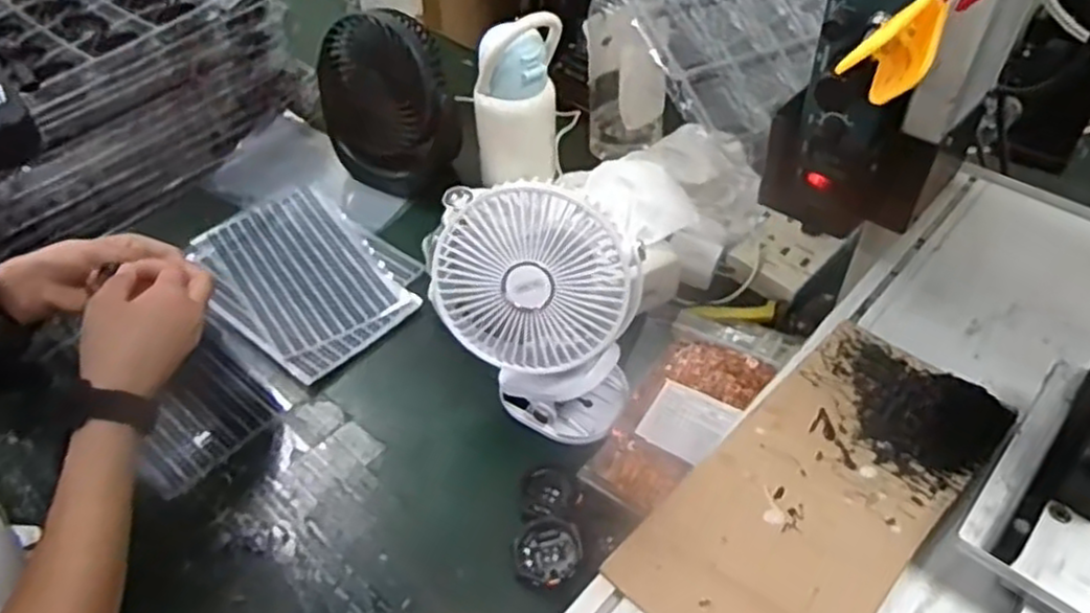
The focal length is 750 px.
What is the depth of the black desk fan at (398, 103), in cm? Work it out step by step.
Opposite edges: (391, 8), (392, 195)
Real size ≈ 20.2 cm
Size in pixels = √((392 - 391)² + (195 - 8)²) = 187 px
Distance = focal length × real size / size in pixels = 750 × 20.2 / 187 = 81.0 cm
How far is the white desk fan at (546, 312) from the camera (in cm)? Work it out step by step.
Opposite edges: (551, 182), (551, 440)
Real size ≈ 20.1 cm
Size in pixels = 440 - 182 = 258 px
Distance = focal length × real size / size in pixels = 750 × 20.1 / 258 = 58.4 cm
